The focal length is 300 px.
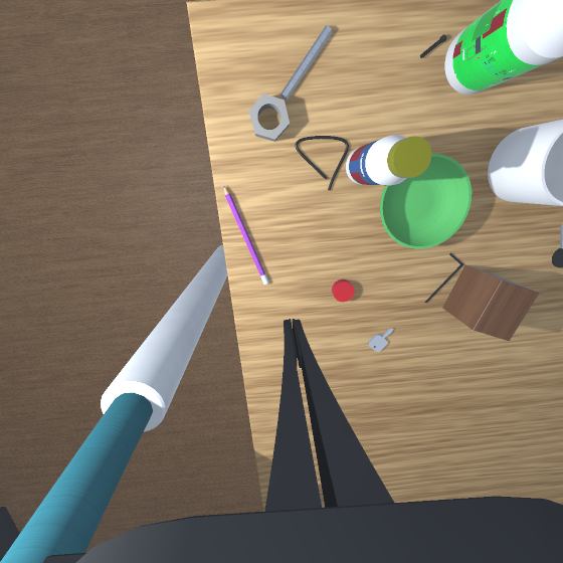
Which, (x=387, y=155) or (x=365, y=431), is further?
(x=365, y=431)

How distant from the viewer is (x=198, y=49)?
31.2 cm

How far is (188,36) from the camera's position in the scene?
1077 mm

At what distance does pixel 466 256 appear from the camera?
0.394m

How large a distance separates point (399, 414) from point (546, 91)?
1.500ft

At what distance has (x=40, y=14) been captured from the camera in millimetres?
1041

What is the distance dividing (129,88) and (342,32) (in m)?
1.126

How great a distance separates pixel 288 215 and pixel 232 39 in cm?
18.8

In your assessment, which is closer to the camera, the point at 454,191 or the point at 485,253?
the point at 454,191

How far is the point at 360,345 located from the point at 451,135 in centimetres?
28.6

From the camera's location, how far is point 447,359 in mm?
443

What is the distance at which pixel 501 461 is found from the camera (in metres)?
0.513

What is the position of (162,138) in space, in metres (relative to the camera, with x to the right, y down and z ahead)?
(-0.467, -0.562, 1.177)

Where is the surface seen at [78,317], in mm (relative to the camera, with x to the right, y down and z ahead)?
(-945, 167, 1400)

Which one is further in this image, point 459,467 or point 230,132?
point 459,467

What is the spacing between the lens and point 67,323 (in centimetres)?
140.7

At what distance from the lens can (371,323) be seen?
0.420 metres
